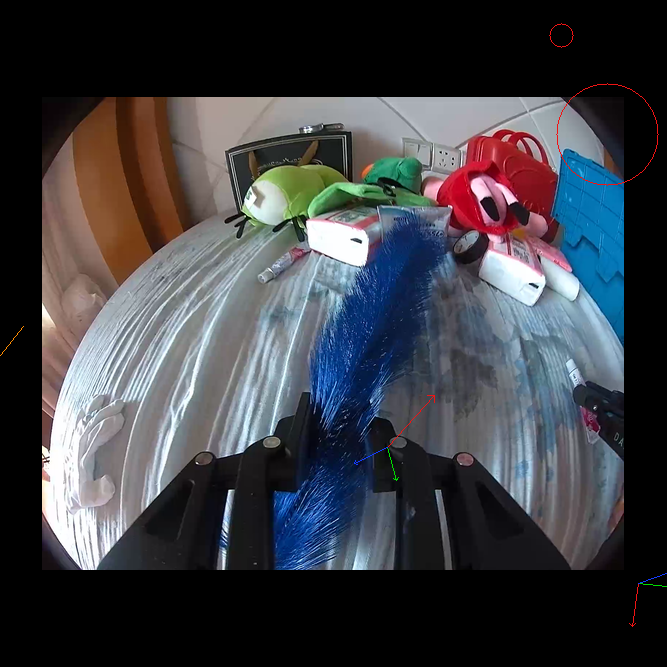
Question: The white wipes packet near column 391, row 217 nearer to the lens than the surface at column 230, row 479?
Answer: no

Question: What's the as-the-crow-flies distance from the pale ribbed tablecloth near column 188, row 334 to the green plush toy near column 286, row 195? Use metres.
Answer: 0.213 metres

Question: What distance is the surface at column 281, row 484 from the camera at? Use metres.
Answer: 0.064 metres

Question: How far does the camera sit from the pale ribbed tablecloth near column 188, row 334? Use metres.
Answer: 0.192 metres

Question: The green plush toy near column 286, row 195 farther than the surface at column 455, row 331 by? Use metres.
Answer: 0.069 metres

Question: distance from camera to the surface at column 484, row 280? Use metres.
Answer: 0.226 metres

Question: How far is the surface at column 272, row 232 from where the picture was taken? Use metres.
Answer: 0.334 metres

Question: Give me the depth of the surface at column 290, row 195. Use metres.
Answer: 0.248 metres

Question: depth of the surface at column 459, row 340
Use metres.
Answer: 0.172 metres

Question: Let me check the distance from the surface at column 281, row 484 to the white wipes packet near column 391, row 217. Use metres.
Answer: 0.250 metres

